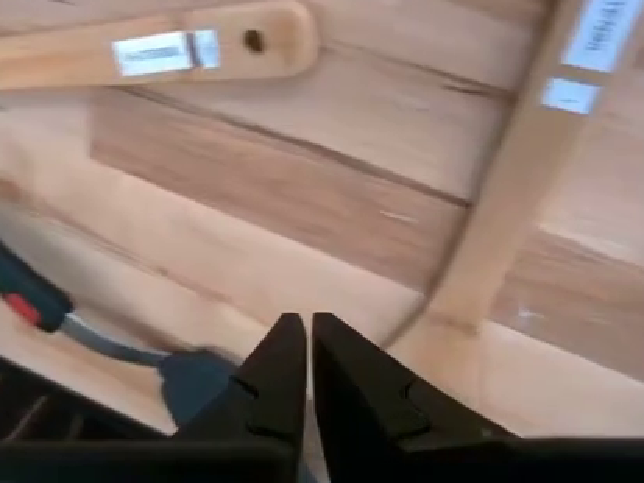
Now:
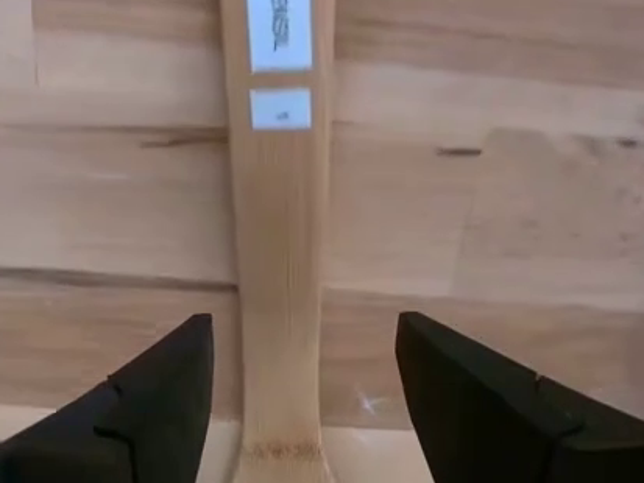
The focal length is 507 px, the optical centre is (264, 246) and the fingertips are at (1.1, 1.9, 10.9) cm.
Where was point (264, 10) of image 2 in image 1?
[593, 19]
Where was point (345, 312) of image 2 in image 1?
[543, 247]
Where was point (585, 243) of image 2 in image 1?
out of view
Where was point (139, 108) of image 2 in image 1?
[458, 62]
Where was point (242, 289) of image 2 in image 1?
[478, 209]
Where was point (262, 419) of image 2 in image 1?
[449, 298]
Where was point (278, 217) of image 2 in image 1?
[529, 168]
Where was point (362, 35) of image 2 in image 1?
out of view
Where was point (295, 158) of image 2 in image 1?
[563, 132]
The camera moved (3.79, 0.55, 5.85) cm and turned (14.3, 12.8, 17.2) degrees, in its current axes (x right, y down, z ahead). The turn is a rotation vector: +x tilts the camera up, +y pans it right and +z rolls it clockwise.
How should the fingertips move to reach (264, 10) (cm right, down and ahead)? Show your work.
In image 1: (593, 19)
Lens distortion: small
With the camera's turn undone = (593, 19) rotated by (-14.3, -12.8, -17.2) degrees = (383, 115)
Parallax in x = 383 − 264 = 119 px
Pixels from centre = 383 − 264 = 119 px
Depth = (focal length × move right − pixels from centre × move ahead) / parallax = (507 × 3.79 − 119 × 5.85) / 119 = (1921.53 − 696.15) / 119 = 1225.38 / 119 = 10.3 cm
Right of the camera = (x − centre x) × depth / focal length = (264 − 264) × 10.3 / 507 = 0.0 cm
Down from the camera = (y − centre y) × depth / focal length = (10 − 246) × 10.3 / 507 = -4.8 cm
From the fingertips = (right, down, depth) − fingertips = (0.0, -4.8, 10.3) − (1.1, 1.9, 10.9) = (-1.1, -6.7, -0.6) cm
Would the fingertips close on that exact spot? no
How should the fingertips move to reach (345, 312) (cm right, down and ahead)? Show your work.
In image 1: (543, 247)
Lens distortion: small
With the camera's turn undone = (543, 247) rotated by (-14.3, -12.8, -17.2) degrees = (420, 308)
Parallax in x = 420 − 345 = 75 px
Pixels from centre = 420 − 264 = 156 px
Depth = (focal length × move right − pixels from centre × move ahead) / parallax = (507 × 3.79 − 156 × 5.85) / 75 = (1921.53 − 912.6) / 75 = 1008.93 / 75 = 13.5 cm
Right of the camera = (x − centre x) × depth / focal length = (345 − 264) × 13.5 / 507 = 2.2 cm
Down from the camera = (y − centre y) × depth / focal length = (312 − 246) × 13.5 / 507 = 1.8 cm
From the fingertips = (right, down, depth) − fingertips = (2.2, 1.8, 13.5) − (1.1, 1.9, 10.9) = (1.1, -0.1, 2.6) cm
Would the fingertips close on that exact spot? no
